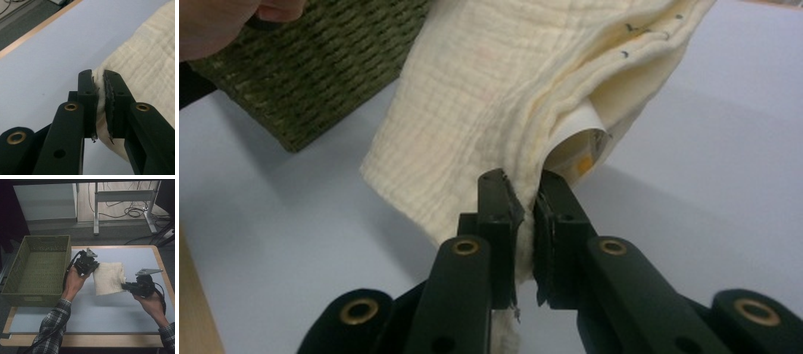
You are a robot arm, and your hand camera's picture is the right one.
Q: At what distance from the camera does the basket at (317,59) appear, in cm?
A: Roughly 28.0cm from the viewpoint.
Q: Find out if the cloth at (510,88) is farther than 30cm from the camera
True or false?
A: false
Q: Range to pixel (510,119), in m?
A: Roughly 0.120m.
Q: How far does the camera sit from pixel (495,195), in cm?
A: Looks like 9.0cm.
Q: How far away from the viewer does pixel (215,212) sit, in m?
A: About 0.283m.
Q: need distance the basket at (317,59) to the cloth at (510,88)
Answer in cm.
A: My estimate is 22.2cm.
